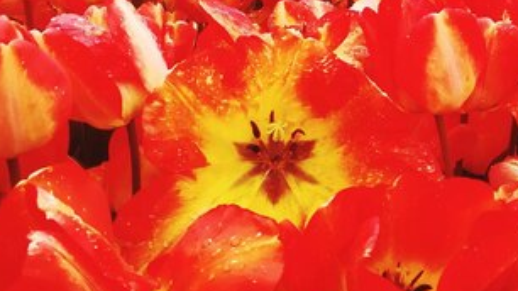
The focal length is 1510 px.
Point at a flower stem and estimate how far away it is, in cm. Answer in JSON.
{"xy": [134, 156], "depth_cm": 72.5}
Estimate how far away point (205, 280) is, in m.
0.703
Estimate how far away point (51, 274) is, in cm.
69.8
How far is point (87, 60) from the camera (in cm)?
72.0
